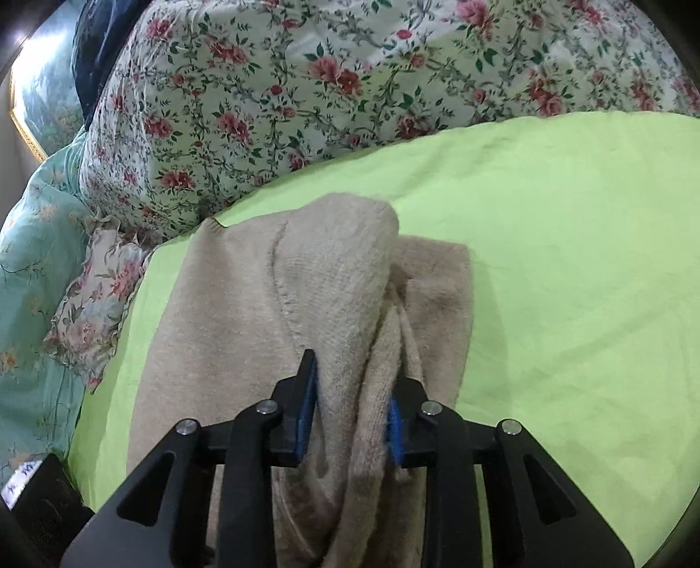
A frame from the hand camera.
**Question:** Could you estimate how far pixel x=211, y=372 is from the camera (metres)? Number only.
**Answer:** 0.140

**Question:** Could you estimate how far the flowered quilt near x=350, y=74 is from the camera (metres)? Number only.
**Answer:** 0.188

**Question:** Could you estimate how far pixel x=413, y=362 is from the camera (metres)? Number only.
**Answer:** 0.107

**Question:** Could you estimate how far the lime green sheet near x=569, y=245 is from the camera (metres)? Number only.
**Answer:** 0.112

**Question:** Could you estimate how far pixel x=283, y=111 is from the camera (metres)? Number only.
**Answer:** 0.234

**Question:** Could you estimate how far pixel x=454, y=309 is from the camera (metres)? Number only.
**Answer:** 0.130

